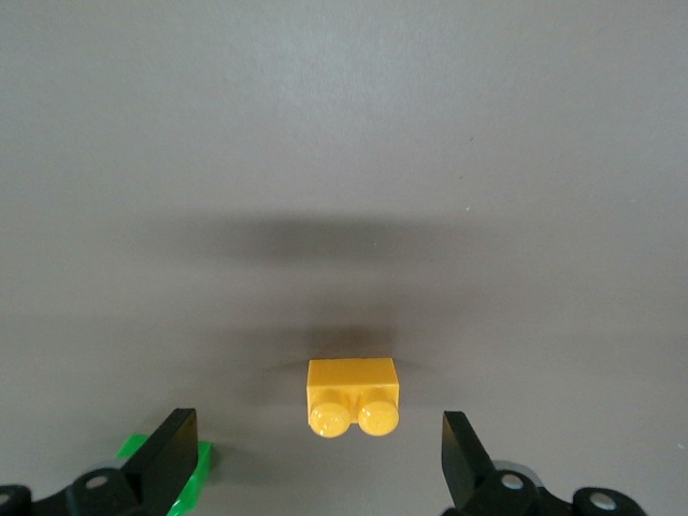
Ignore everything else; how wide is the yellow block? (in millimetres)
60 mm.
